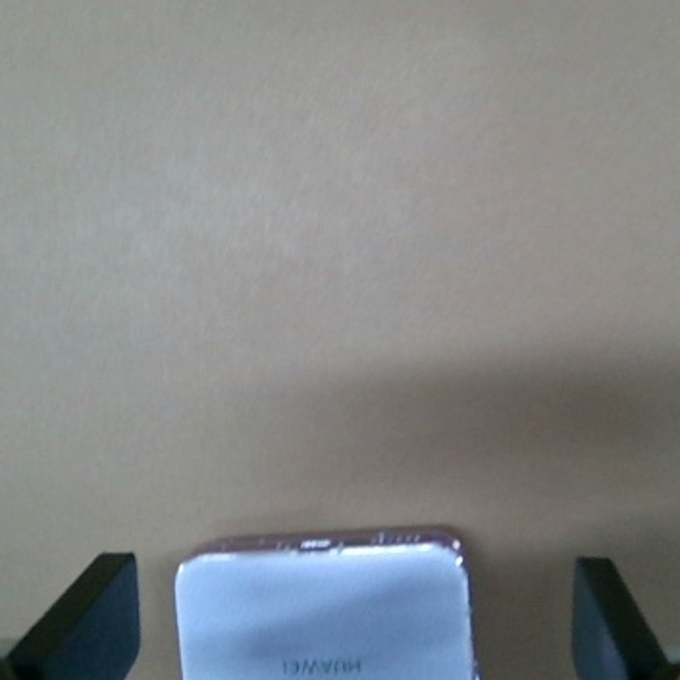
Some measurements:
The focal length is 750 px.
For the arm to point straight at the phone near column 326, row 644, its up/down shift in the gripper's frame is 2.8 centimetres down.
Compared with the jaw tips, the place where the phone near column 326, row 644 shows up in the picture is lower.
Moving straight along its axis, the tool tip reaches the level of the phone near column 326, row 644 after 2.0 centimetres.
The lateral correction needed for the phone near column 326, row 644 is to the left.
